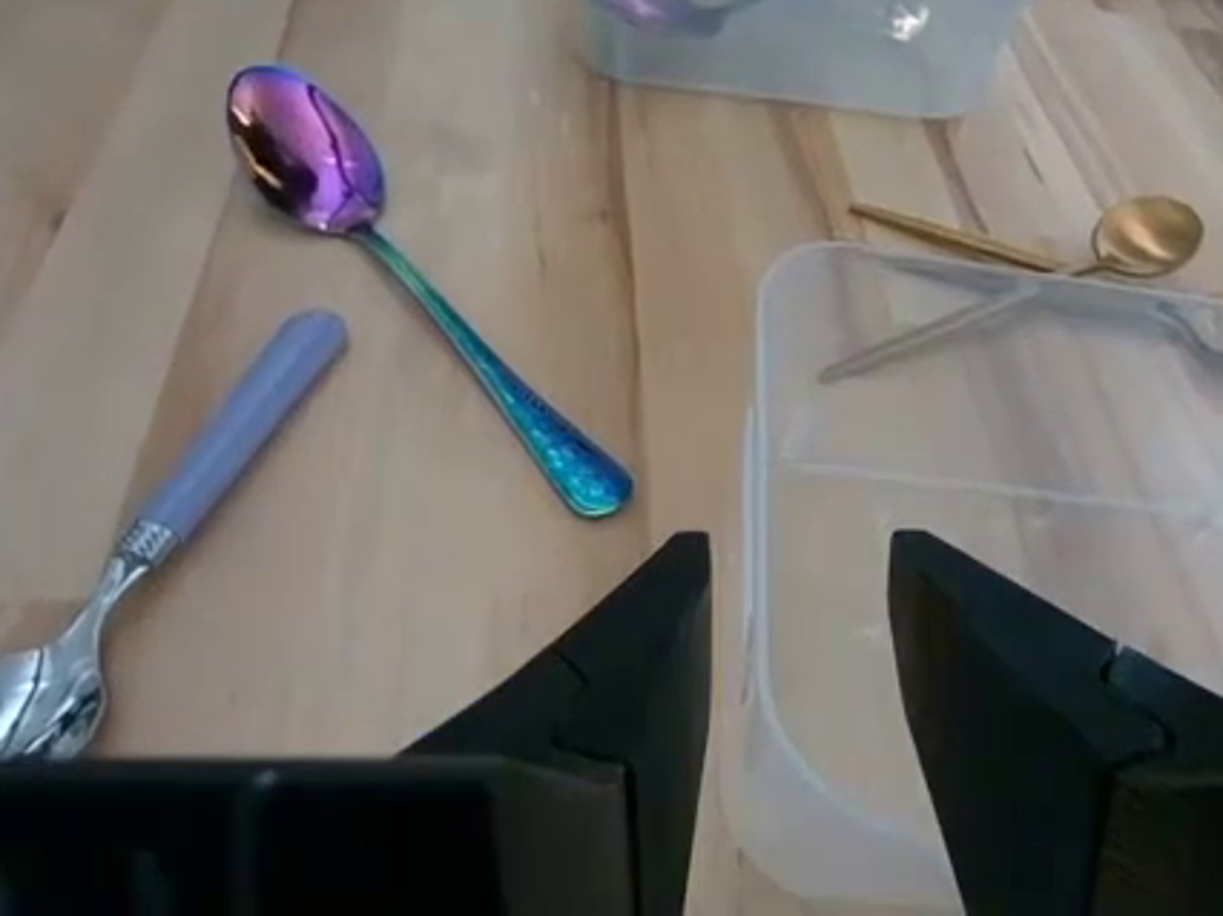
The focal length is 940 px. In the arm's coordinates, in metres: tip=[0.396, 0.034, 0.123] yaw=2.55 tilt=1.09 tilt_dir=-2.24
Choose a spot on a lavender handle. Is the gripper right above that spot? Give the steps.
Lavender handle: at (245, 437)
Where the gripper would land: (674, 877)
Error right in the picture ~ -0.124 m
Error up in the picture ~ 0.101 m
Picture right, in the arm's axes = (cos(yaw), sin(yaw)) = (cos(2.55), sin(2.55)) = (-0.830, 0.558)
Picture up, in the arm's axes = (-sin(yaw), cos(yaw)) = (-0.558, -0.830)
Move = error right * picture right + error up * picture up = -0.124 * (-0.830, 0.558) + 0.101 * (-0.558, -0.830) = (0.047, -0.153) m
Target = tip + move = (0.396, 0.034) + (0.047, -0.153) = (0.443, -0.119) m
Distance to move = sqrt(0.047**2 + (-0.153)**2) = 0.160 m
Lined up (within 0.02 m)? 0.160 >= 0.02, so no
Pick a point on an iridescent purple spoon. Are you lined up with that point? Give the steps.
Iridescent purple spoon: at (308, 156)
Where the gripper would land: (674, 877)
Error right in the picture ~ -0.134 m
Error up in the picture ~ 0.203 m
Picture right, in the arm's axes = (cos(yaw), sin(yaw)) = (cos(2.55), sin(2.55)) = (-0.830, 0.558)
Picture up, in the arm's axes = (-sin(yaw), cos(yaw)) = (-0.558, -0.830)
Move = error right * picture right + error up * picture up = -0.134 * (-0.830, 0.558) + 0.203 * (-0.558, -0.830) = (-0.002, -0.243) m
Target = tip + move = (0.396, 0.034) + (-0.002, -0.243) = (0.394, -0.209) m
Distance to move = sqrt((-0.002)**2 + (-0.243)**2) = 0.243 m
Lined up (within 0.02 m)? 0.243 >= 0.02, so no
